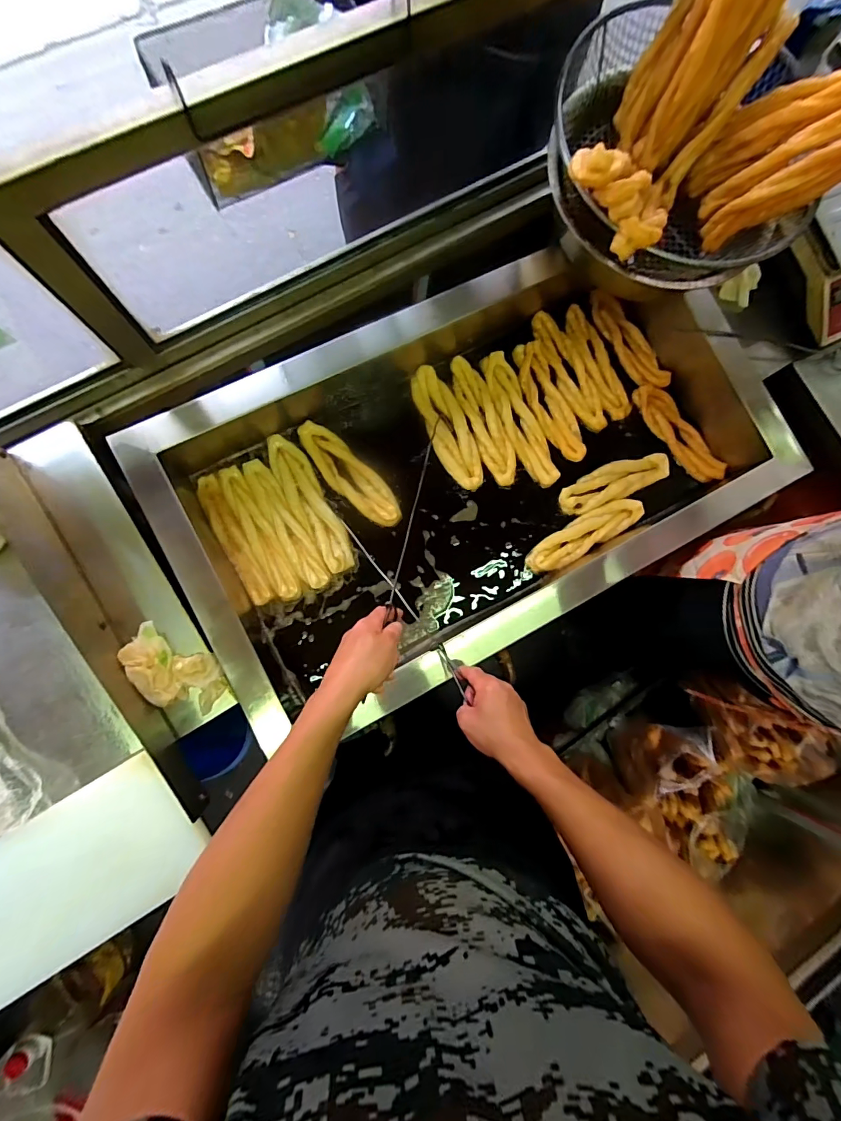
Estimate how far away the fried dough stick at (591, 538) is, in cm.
85.6
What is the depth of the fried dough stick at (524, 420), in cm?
86.1
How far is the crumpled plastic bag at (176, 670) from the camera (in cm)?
70.5
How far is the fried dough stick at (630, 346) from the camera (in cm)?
90.3
